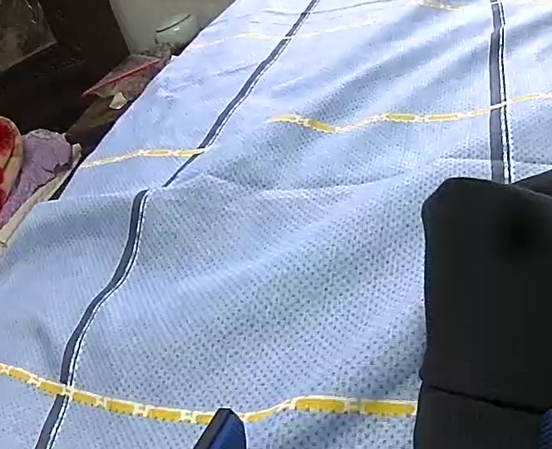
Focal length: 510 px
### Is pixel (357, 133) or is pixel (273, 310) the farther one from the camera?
pixel (357, 133)

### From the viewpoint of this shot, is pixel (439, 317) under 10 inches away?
yes

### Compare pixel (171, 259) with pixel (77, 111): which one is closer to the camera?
pixel (171, 259)

